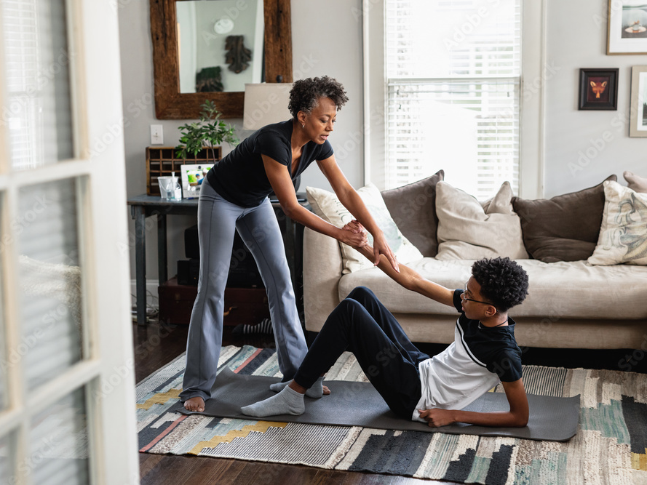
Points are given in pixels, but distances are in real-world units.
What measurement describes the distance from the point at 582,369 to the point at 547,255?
2.27 feet

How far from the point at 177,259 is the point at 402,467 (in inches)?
97.1

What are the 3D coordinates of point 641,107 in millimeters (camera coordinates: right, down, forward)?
(1776, -756, 3728)

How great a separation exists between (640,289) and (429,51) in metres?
1.83

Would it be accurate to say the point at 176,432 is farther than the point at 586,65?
No

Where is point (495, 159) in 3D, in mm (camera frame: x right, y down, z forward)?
(1015, -488, 3923)

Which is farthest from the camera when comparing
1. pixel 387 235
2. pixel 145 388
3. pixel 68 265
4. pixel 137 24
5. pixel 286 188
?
pixel 137 24

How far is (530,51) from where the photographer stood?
3.79 m

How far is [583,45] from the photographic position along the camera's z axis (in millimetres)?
3752

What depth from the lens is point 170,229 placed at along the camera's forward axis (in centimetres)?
435

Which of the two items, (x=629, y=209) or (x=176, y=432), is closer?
(x=176, y=432)

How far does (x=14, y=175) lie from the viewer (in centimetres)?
87

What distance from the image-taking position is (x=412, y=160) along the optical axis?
4024 millimetres

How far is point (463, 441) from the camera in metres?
2.28

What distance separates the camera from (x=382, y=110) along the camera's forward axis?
13.2 ft

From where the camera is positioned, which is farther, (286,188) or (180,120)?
(180,120)

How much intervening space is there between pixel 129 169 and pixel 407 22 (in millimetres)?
1999

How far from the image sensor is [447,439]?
90.7 inches

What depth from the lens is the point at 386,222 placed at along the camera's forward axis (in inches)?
135

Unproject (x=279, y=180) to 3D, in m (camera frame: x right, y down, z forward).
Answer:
(-0.15, -0.22, 2.34)

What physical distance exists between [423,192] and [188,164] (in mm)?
1408

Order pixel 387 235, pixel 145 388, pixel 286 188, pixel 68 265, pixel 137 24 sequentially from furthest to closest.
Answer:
pixel 137 24
pixel 387 235
pixel 145 388
pixel 286 188
pixel 68 265

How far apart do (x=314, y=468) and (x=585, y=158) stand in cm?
258
